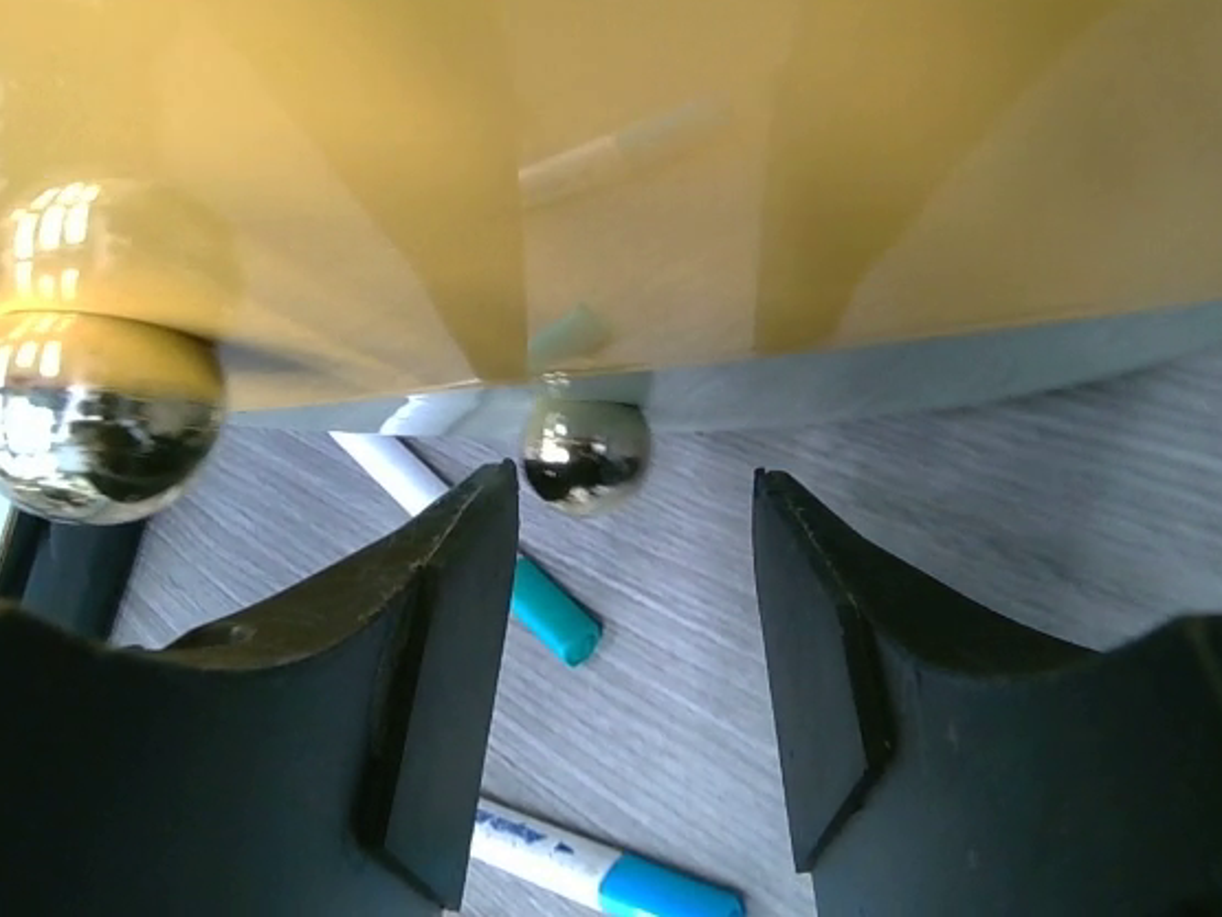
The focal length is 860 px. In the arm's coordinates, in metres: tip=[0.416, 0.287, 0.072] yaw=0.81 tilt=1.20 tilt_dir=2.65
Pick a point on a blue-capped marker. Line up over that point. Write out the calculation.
Blue-capped marker: pixel (614, 882)
Where the gripper would land: (628, 492)
Error right in the image ≈ -0.035 m
Error up in the image ≈ -0.079 m
Image right, in the arm's axes = (cos(yaw), sin(yaw)) = (cos(0.81), sin(0.81)) = (0.689, 0.724)
Image up, in the arm's axes = (-sin(yaw), cos(yaw)) = (-0.724, 0.689)
Move = error right × image right + error up × image up = -0.035 × (0.689, 0.724) + (-0.079) × (-0.724, 0.689) = (0.033, -0.080) m
New position = tip + move = (0.416, 0.287) + (0.033, -0.080) = (0.449, 0.207) m
Length of the move = √(0.033² + (-0.080)²) = 0.087 m
Lined up before the move (within 0.02 m)? 0.087 ≥ 0.02, so no
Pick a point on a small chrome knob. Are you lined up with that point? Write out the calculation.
Small chrome knob: pixel (93, 412)
Where the gripper would land: (628, 492)
Error right in the image ≈ -0.018 m
Error up in the image ≈ 0.001 m
Image right, in the arm's axes = (cos(yaw), sin(yaw)) = (cos(0.81), sin(0.81)) = (0.689, 0.724)
Image up, in the arm's axes = (-sin(yaw), cos(yaw)) = (-0.724, 0.689)
Move = error right × image right + error up × image up = -0.018 × (0.689, 0.724) + 0.001 × (-0.724, 0.689) = (-0.013, -0.012) m
New position = tip + move = (0.416, 0.287) + (-0.013, -0.012) = (0.403, 0.275) m
Length of the move = √((-0.013)² + (-0.012)²) = 0.018 m
Lined up (within 0.02 m)? 0.018 < 0.02, so yes
